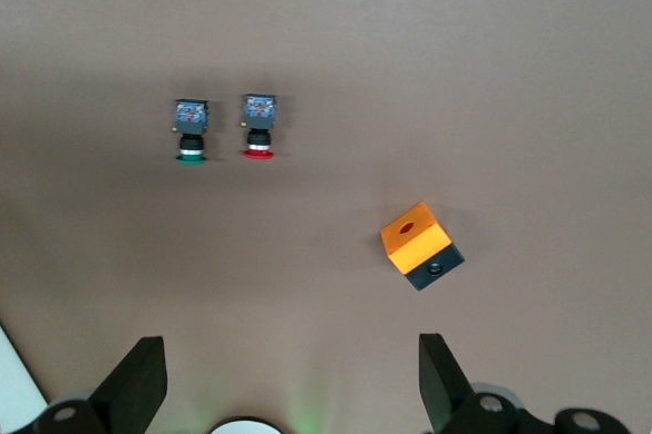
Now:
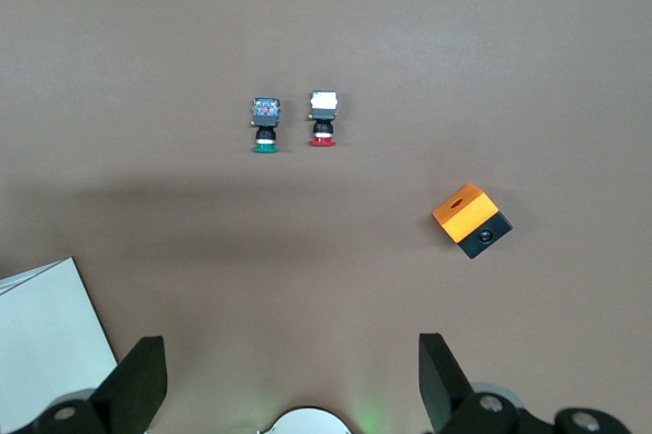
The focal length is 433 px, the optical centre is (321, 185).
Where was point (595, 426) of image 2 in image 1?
on the gripper
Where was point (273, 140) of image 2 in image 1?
[200, 150]
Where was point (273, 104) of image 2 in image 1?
[199, 108]
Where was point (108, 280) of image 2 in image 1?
[16, 295]
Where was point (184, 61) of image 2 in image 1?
[88, 49]
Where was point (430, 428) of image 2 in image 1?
on the gripper
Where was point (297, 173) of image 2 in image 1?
[229, 184]
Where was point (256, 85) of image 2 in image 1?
[180, 82]
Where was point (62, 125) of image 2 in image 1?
out of view
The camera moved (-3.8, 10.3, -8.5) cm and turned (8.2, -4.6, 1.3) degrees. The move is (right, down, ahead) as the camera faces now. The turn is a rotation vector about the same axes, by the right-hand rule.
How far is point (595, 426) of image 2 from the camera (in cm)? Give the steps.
In image 1: it moves with the camera, so can't triangulate
Depth by eye ≈ 9.2 cm
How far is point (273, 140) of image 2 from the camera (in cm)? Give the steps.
In image 1: (200, 150)
Lens distortion: small
Corrected for the turn = (200, 150) rotated by (-8.2, 4.6, -1.3) degrees = (237, 214)
Shift in y = 214 - 140 = 74 px
Pixels from centre = 214 - 185 = 29 px
Depth = (focal length × move down - pixels from centre × move ahead) / shift = (433 × 10.3 - 29 × (-8.5)) / 74 = (4459.9 - (-246.5)) / 74 = 4706.4 / 74 = 63.6 cm
